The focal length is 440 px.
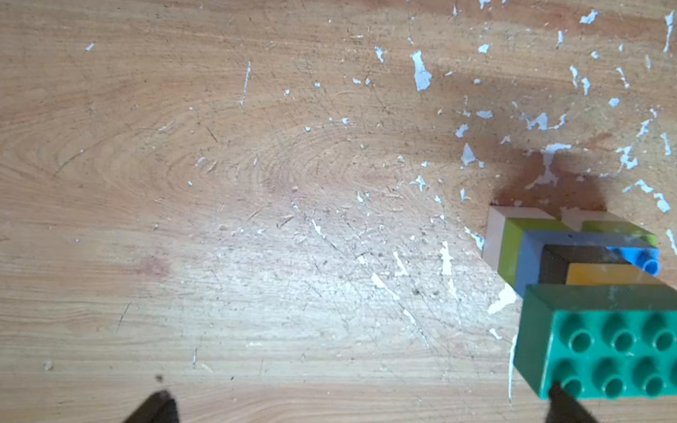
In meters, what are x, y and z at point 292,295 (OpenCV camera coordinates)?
(-0.026, 0.043, 0.263)

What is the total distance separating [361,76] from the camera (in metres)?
0.23

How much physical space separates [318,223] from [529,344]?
126 mm

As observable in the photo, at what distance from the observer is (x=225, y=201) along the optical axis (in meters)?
0.24

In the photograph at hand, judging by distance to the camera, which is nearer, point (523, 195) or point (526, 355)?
point (526, 355)

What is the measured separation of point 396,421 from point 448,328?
0.07 m

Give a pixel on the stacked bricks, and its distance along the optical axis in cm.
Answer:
(614,346), 15.1 cm

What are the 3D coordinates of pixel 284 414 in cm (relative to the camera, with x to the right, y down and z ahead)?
(-3.2, 11.3, 28.4)

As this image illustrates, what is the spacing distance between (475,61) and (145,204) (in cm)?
19.0

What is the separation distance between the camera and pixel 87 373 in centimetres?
26.1

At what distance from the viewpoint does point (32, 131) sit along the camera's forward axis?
22.1 centimetres

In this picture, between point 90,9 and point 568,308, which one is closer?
point 568,308

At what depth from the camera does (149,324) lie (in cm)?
25.8

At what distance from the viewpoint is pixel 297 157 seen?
24.0 cm

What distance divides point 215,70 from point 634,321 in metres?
0.20

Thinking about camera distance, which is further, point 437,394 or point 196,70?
point 437,394

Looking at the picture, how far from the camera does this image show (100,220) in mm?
238

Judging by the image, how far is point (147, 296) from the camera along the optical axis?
253 mm
